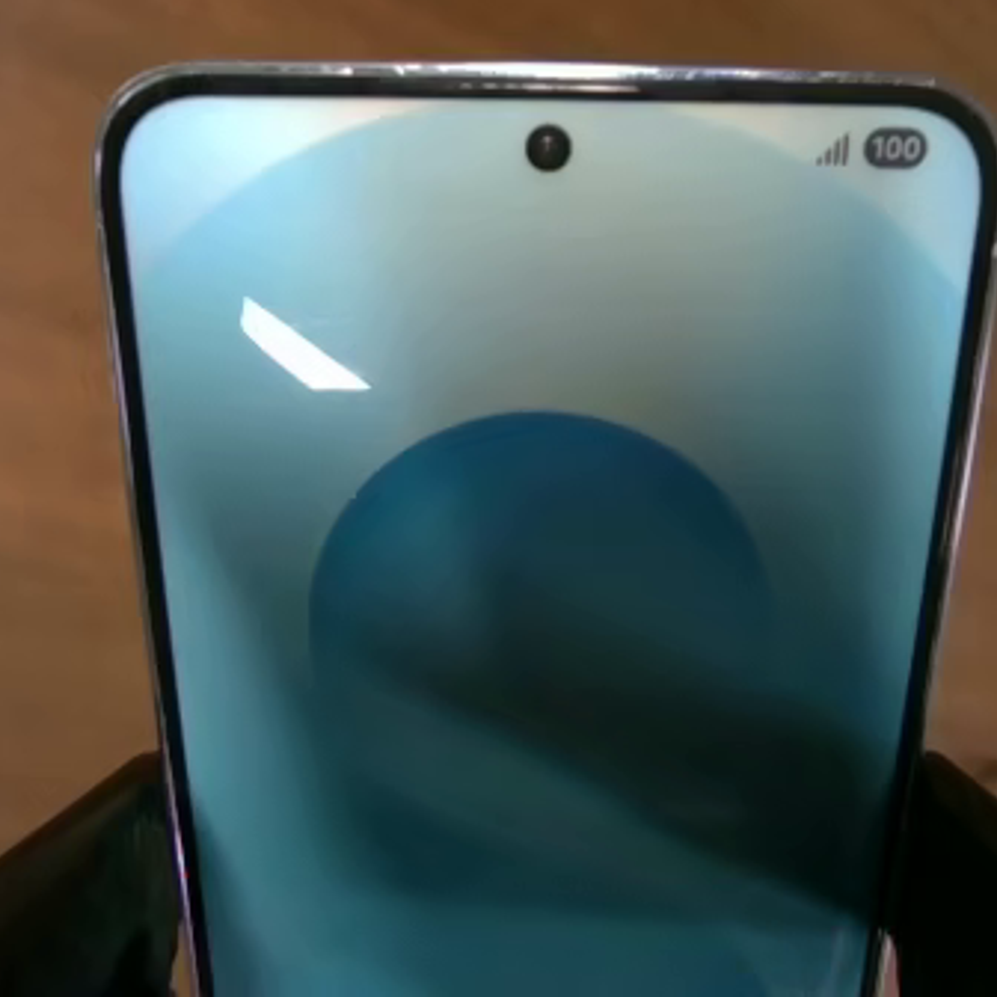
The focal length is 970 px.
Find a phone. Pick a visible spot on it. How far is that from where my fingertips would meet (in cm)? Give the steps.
Where the fingertips would meet: pixel (538, 806), depth ~ 9.5 cm
Phone: pixel (550, 313), depth ~ 7.6 cm
Forward = object depth - fingertip depth = 7.6 - 9.5 = -1.9 cm
Right of the fingertips ~ 0.1 cm
Down from the fingertips ~ -4.6 cm
Straight-line distance = sqrt(forward**2 + right**2 + down**2) = sqrt((-1.9)**2 + 0.1**2 + (-4.6)**2) = 5.0 cm
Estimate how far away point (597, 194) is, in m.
0.074
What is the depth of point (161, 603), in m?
0.084
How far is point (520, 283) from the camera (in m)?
0.075
